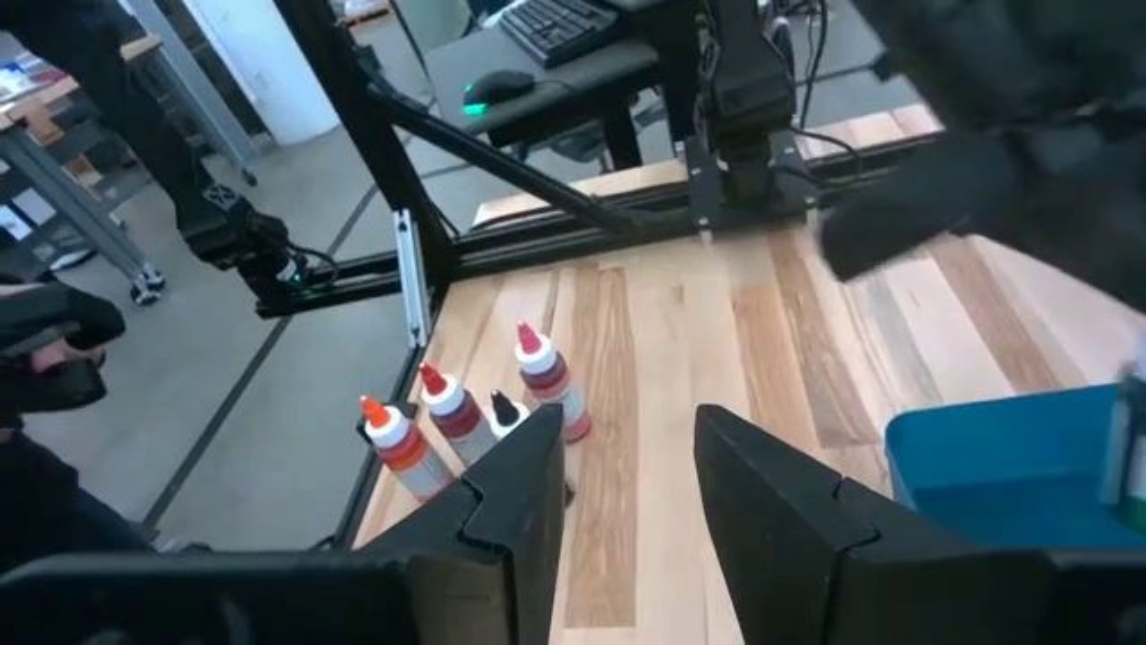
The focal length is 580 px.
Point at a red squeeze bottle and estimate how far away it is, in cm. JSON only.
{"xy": [543, 366], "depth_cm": 42.2}
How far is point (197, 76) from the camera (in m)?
3.716
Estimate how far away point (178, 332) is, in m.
2.707
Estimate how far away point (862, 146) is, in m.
0.657
